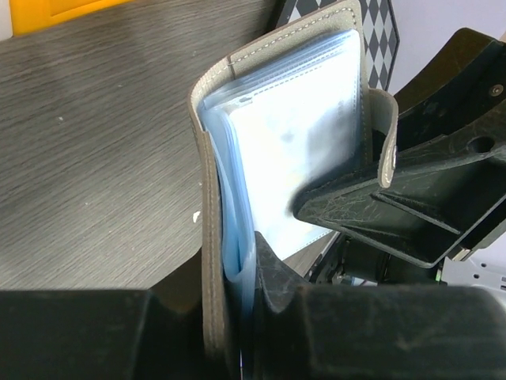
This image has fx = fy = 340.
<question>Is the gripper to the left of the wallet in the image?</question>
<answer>Yes.</answer>
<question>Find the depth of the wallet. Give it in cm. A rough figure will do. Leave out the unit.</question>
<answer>13</answer>
